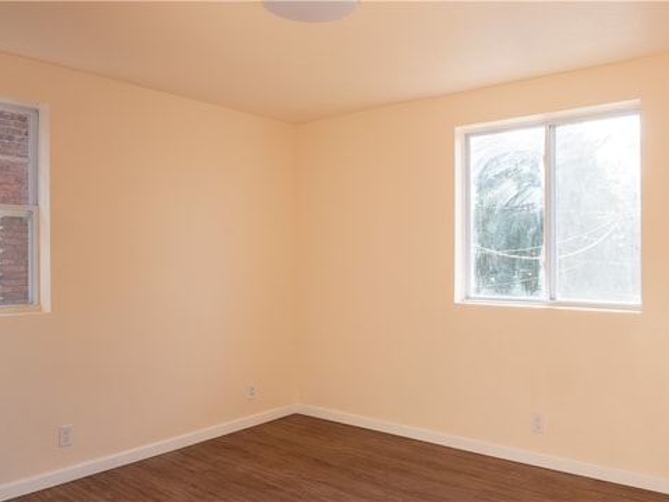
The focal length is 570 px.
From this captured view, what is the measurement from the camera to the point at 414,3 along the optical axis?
266 cm

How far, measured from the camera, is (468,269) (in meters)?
4.35

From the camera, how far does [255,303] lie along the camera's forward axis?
5.01 metres

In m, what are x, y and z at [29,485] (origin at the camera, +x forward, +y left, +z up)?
(3.57, 1.82, -1.41)

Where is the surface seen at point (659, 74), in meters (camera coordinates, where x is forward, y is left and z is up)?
(3.32, -1.97, 1.07)

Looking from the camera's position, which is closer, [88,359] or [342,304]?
[88,359]

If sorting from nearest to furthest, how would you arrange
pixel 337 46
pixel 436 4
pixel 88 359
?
pixel 436 4 → pixel 337 46 → pixel 88 359

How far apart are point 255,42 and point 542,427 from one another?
3.06 m

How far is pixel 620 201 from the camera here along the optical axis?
11.8 feet

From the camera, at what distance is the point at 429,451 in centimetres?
416

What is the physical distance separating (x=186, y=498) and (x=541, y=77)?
3.51 m

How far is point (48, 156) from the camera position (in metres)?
3.70

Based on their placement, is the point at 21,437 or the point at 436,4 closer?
the point at 436,4

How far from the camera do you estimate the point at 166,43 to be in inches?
129

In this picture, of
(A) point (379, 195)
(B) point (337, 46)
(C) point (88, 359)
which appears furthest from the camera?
(A) point (379, 195)

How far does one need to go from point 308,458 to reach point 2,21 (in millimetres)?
3216

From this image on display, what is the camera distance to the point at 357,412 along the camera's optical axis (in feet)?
16.0

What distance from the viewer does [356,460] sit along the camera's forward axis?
4011 mm

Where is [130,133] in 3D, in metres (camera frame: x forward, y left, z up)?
(4.12, 1.43, 0.83)

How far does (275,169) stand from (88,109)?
1703 millimetres

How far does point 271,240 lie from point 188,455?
1.89 m

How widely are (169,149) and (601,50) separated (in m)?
3.04

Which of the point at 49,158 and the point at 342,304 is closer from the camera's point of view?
the point at 49,158
